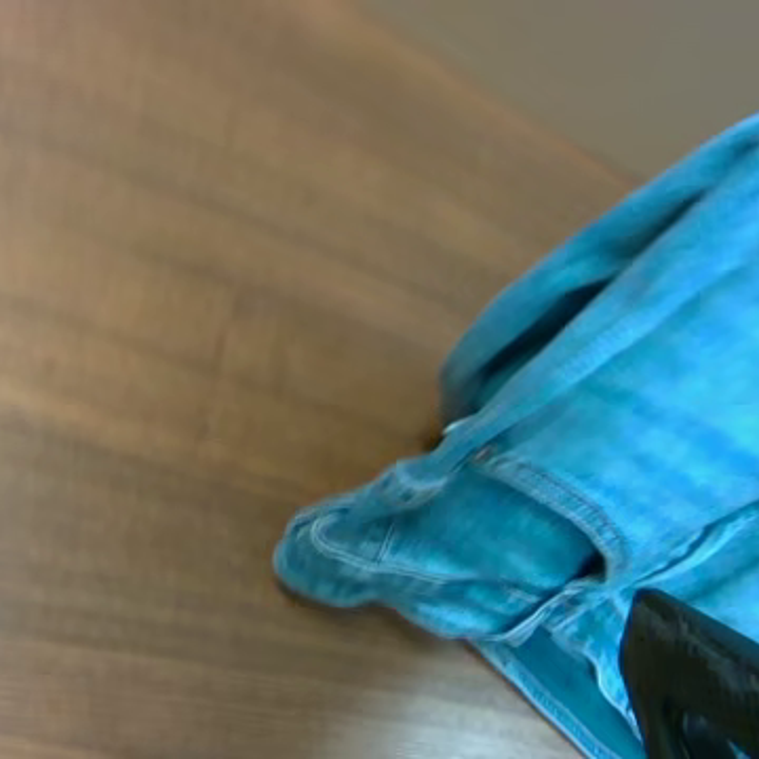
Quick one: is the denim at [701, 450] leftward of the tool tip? Nope
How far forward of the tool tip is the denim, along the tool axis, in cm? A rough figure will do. ~15 centimeters
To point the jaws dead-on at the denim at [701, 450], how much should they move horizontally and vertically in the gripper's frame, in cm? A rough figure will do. Right by 15 centimeters and down by 6 centimeters
